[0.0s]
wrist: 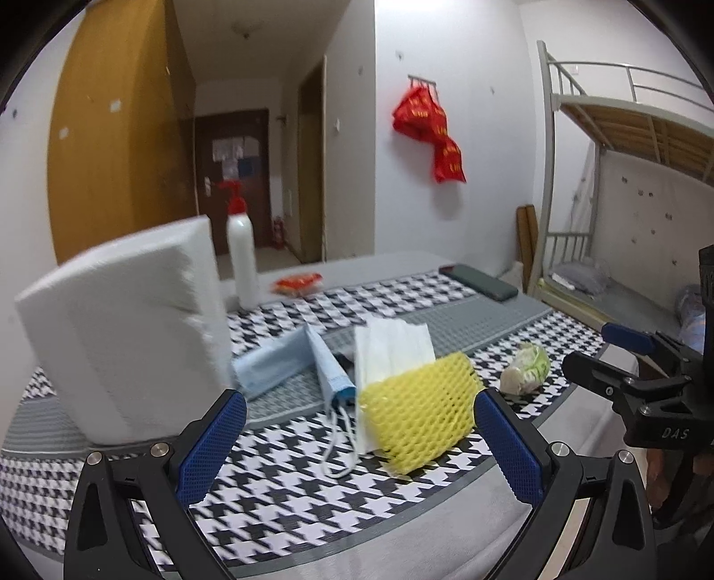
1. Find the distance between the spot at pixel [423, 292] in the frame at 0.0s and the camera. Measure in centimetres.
47.2
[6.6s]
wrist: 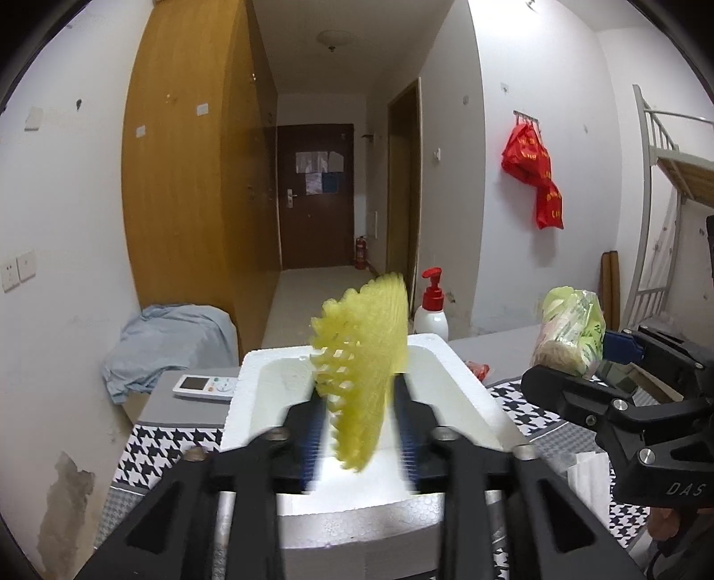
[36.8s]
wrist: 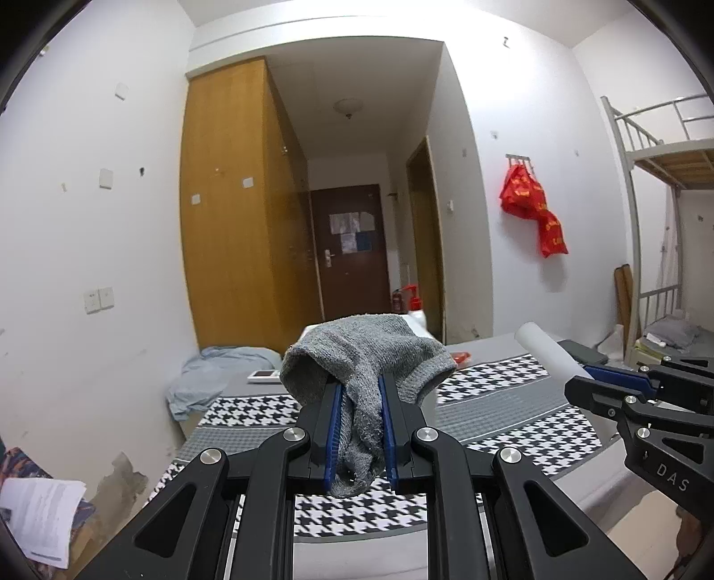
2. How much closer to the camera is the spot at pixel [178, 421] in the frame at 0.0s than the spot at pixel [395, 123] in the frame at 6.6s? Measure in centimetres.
204.6
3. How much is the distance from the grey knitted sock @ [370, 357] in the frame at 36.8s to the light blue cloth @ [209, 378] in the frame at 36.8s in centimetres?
138.0
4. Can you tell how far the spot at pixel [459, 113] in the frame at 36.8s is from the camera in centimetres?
138.4
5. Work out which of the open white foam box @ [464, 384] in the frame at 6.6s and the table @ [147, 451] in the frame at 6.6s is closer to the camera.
open white foam box
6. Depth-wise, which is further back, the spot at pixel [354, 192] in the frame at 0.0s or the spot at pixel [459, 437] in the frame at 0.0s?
spot at pixel [354, 192] in the frame at 0.0s
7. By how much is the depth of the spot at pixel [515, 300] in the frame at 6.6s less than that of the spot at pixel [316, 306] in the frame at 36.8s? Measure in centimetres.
197.1
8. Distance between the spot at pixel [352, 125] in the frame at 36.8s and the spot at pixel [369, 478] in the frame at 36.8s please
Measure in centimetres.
341.8
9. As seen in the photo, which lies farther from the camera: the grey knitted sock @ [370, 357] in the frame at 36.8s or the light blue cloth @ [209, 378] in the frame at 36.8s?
light blue cloth
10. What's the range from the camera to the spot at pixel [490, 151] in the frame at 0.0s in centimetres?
154.2
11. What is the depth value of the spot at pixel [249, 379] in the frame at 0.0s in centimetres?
24.0
